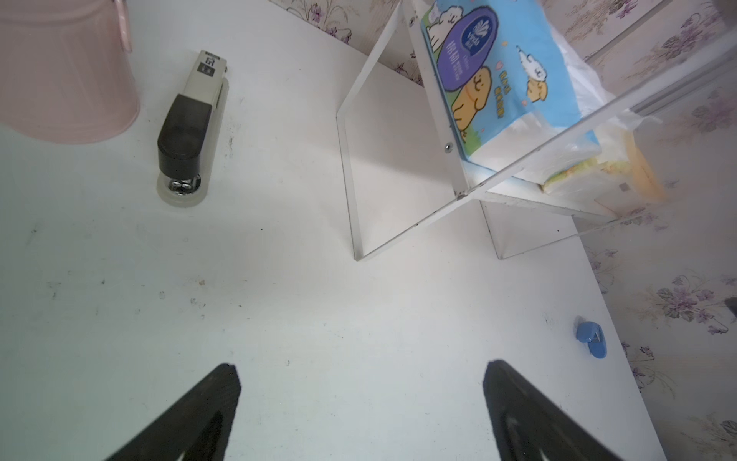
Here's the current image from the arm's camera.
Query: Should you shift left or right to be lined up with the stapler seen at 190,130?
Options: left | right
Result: left
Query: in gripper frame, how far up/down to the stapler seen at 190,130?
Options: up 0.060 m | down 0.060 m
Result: up 0.060 m
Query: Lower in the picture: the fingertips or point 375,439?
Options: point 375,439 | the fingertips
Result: point 375,439
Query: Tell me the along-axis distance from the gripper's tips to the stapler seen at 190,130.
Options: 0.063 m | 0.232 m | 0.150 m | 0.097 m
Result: 0.150 m
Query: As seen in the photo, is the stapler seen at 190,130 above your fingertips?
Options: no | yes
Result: yes
